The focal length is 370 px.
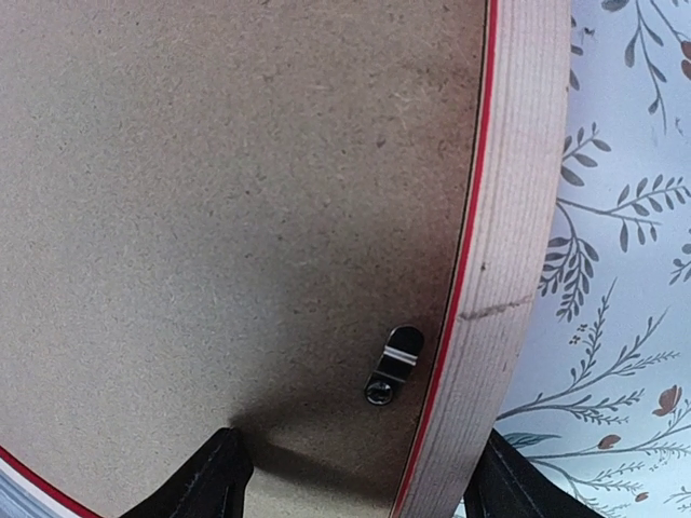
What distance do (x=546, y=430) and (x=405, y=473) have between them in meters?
0.04

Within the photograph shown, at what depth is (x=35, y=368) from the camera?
0.12 metres

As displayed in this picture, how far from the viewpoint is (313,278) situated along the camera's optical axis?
0.09 meters

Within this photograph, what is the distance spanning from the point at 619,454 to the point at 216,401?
0.442 ft

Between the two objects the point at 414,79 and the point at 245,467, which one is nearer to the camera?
the point at 414,79

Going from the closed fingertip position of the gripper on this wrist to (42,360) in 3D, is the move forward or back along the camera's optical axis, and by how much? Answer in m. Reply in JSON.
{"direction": "forward", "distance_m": 0.021}

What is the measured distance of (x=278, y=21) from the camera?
76 millimetres

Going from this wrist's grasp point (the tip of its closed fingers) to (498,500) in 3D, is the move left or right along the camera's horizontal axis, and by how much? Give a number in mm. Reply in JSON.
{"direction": "right", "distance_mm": 33}

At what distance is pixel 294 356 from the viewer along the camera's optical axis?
9.3 centimetres

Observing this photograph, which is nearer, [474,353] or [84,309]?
[474,353]

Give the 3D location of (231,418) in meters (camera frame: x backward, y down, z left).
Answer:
(-0.101, 0.049, 0.035)

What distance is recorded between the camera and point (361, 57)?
0.08m

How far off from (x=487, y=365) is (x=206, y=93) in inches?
3.58

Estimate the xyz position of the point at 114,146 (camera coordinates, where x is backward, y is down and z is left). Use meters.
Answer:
(-0.089, -0.032, 0.068)

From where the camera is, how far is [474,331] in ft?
0.22

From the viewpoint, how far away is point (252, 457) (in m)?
0.10

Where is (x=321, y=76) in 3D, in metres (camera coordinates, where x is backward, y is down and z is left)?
(-0.078, -0.042, 0.006)

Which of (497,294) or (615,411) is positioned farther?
(615,411)

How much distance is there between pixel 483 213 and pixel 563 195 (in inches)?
1.26

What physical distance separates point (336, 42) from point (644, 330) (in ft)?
0.37

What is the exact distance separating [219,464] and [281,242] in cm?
5.7

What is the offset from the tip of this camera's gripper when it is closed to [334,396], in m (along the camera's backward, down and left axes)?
(-0.001, -0.015, 0.005)

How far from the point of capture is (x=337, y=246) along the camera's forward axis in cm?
8.5

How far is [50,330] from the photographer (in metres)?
0.11

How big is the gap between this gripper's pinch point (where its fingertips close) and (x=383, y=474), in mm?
18
